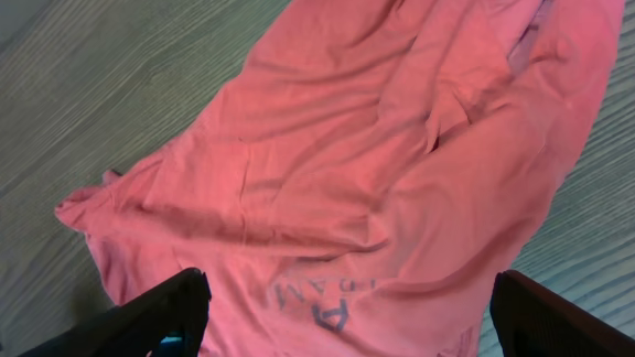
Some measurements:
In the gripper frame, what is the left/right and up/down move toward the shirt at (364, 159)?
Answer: 0.5 inches right and 2.7 inches down
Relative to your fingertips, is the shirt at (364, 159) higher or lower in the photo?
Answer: higher
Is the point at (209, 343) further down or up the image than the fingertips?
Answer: down
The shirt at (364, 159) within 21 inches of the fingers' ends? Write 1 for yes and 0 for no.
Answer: 1
